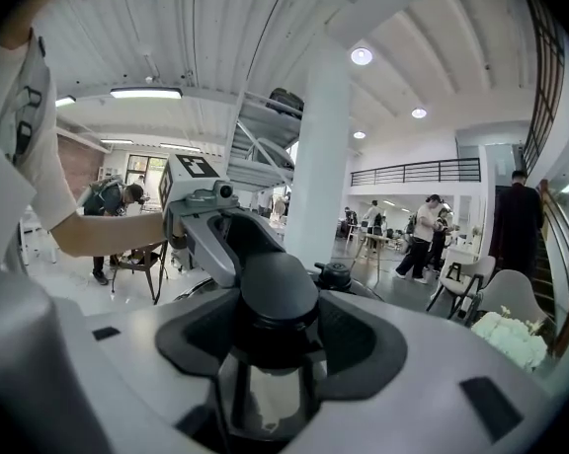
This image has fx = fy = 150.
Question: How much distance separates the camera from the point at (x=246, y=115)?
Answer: ~97.1 cm

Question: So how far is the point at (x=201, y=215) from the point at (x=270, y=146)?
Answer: ~102.1 cm

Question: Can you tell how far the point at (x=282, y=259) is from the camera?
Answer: ~14.4 cm

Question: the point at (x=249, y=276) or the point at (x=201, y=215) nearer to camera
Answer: the point at (x=249, y=276)

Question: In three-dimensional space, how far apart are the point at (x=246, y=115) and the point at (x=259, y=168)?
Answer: ~45.7 cm

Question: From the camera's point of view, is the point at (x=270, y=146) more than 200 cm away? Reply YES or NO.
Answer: NO

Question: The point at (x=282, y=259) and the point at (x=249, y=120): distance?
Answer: ~131.4 cm

